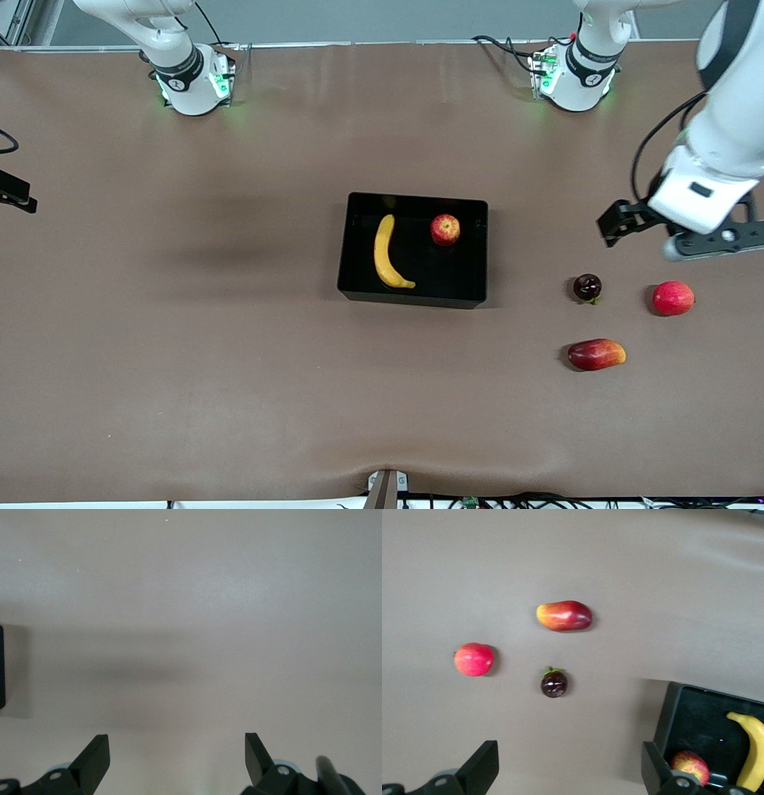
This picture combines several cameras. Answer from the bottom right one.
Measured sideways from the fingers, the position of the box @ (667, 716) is 17.7 cm to the right.
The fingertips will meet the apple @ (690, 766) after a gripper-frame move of 23.0 cm to the right, 18.6 cm down and 32.7 cm forward.
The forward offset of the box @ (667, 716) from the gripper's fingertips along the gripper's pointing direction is 31.9 cm.
